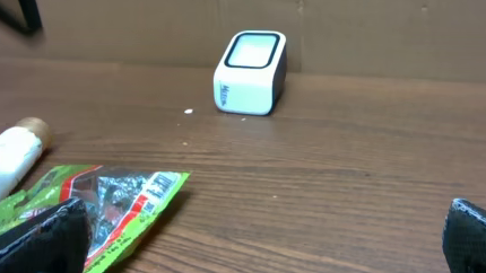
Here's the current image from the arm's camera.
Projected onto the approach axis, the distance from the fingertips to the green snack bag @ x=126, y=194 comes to 0.203m.
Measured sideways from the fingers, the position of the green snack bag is 0.135m left.
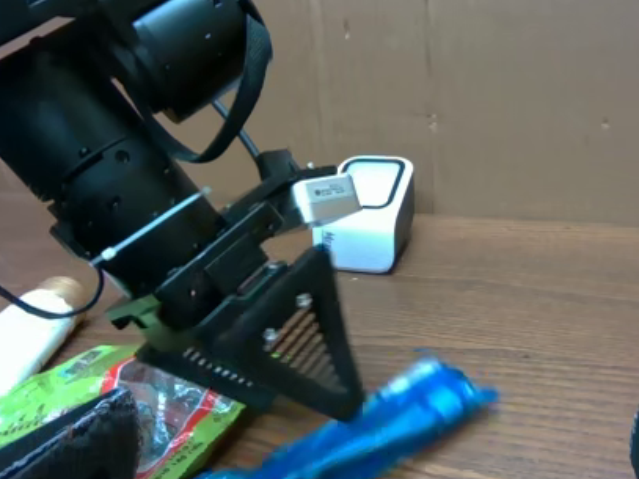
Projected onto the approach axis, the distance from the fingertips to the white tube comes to 0.242m.
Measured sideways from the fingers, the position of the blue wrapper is 0.034m left.
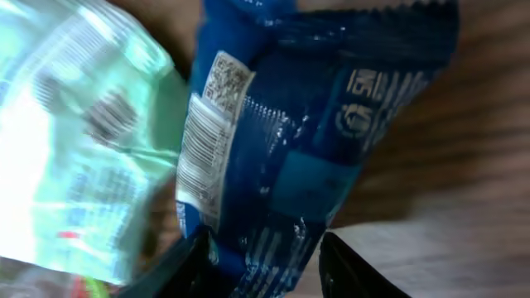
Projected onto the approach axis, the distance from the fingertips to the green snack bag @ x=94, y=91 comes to 0.007m.
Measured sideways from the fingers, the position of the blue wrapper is 0.004m left.
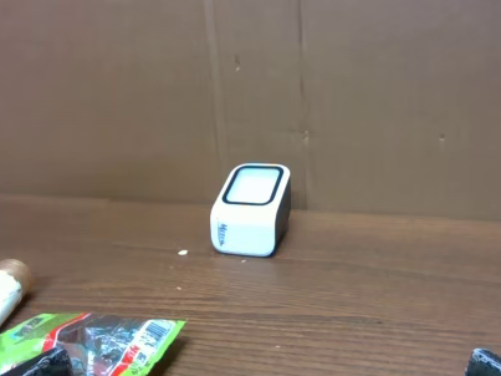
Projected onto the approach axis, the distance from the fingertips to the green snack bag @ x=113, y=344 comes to 0.201m.
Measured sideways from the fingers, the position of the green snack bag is 0.134m left.
